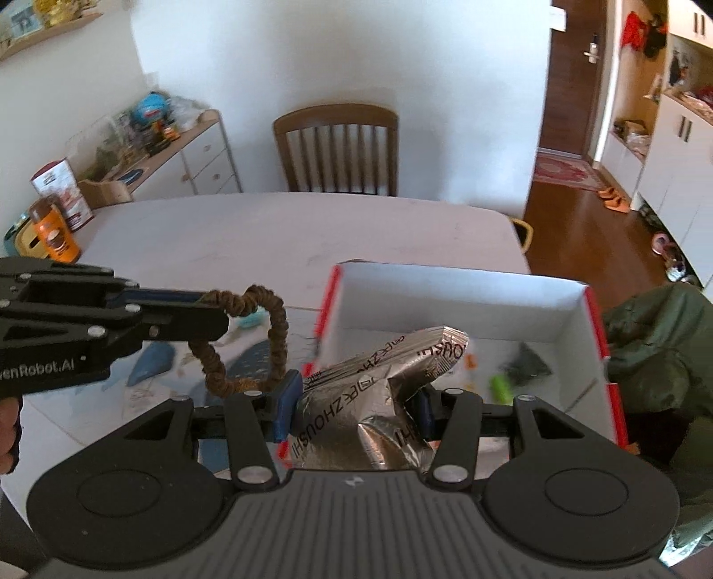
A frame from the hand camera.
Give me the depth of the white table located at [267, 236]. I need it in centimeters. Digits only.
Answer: 58.0
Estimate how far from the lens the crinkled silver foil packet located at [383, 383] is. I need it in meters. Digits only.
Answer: 0.105
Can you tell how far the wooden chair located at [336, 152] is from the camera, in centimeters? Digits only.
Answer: 117.0
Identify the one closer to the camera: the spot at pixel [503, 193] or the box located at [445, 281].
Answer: box located at [445, 281]
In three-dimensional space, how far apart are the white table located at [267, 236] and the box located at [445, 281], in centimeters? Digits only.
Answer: 35.9
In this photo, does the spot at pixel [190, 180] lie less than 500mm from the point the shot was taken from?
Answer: No.
